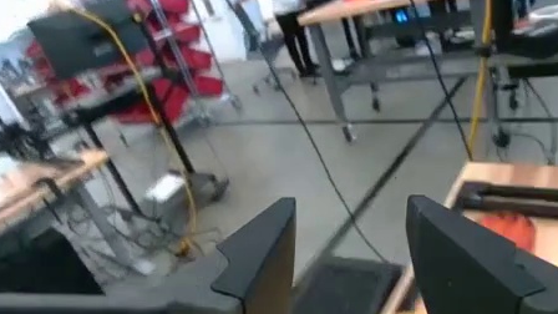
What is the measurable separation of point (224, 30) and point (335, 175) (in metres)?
3.040

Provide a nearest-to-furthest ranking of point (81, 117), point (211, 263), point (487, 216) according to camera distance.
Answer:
point (211, 263)
point (487, 216)
point (81, 117)

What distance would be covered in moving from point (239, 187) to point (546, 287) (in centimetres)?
318.4

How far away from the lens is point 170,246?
261.3cm

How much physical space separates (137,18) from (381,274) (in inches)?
92.79

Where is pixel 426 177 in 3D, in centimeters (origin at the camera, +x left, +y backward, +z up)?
(-92.5, -245.4, -12.9)

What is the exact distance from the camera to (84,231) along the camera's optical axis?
8.166 ft

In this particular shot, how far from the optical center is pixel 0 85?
290.5 cm

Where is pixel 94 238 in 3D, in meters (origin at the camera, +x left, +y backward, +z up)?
(1.088, -2.513, -0.482)

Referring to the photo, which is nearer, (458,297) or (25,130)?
(458,297)

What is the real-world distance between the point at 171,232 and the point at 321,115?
1.902 meters

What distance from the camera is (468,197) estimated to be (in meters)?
0.831

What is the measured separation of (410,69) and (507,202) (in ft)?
9.129

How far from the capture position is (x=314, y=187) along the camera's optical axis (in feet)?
9.249

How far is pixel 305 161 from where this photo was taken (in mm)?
3219

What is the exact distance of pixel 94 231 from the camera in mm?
2535

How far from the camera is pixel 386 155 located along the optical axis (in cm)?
286.3

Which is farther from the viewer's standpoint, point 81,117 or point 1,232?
point 81,117

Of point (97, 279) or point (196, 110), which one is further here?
point (196, 110)

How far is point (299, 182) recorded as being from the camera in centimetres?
294.2

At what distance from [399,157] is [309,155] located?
781mm

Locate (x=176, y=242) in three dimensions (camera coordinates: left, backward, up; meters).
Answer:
(0.640, -2.632, -0.537)

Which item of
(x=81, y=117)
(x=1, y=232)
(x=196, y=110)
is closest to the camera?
(x=1, y=232)
